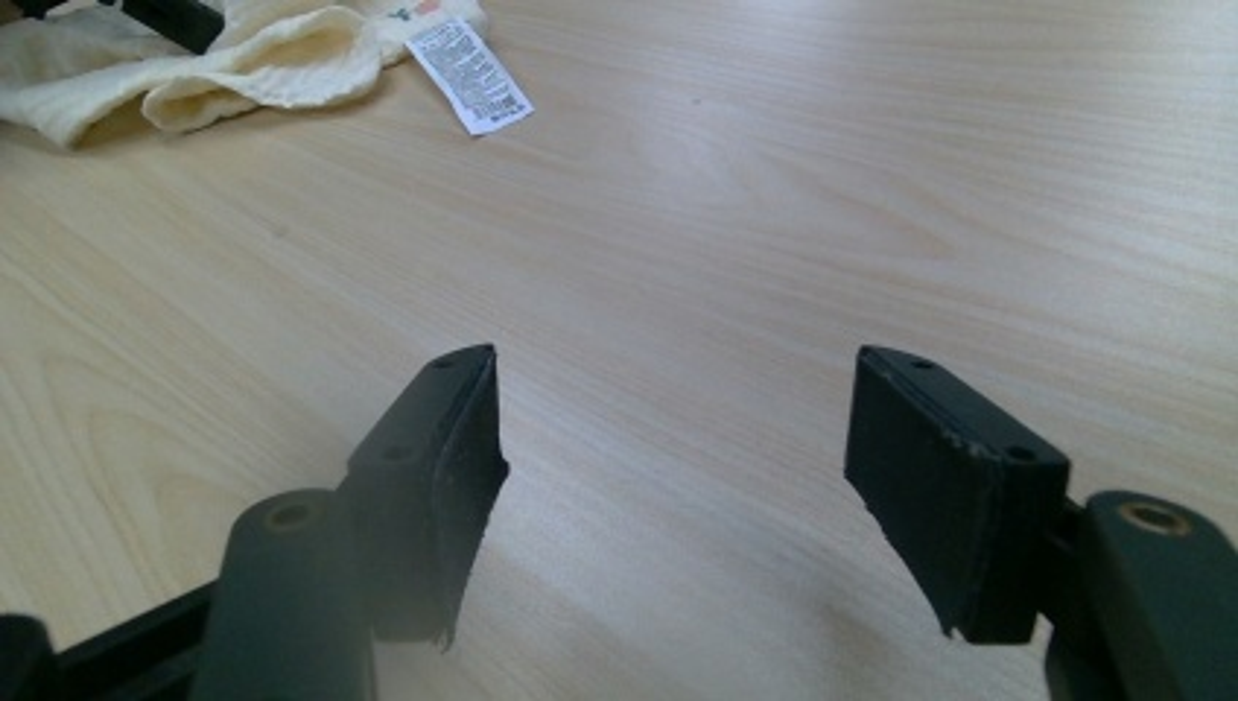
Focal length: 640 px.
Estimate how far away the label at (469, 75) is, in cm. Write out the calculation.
Physical span ≈ 2.7 cm
Edge pixels: (444, 94), (494, 58)
Apparent span = sqrt((494 - 444)^2 + (94 - 58)^2) = 62 px
Distance from the camera = focal length * physical span / apparent span = 640 * 2.7 / 62 = 27.9 cm
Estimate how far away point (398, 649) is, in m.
0.130
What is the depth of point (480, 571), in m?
0.138
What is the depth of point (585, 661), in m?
0.123
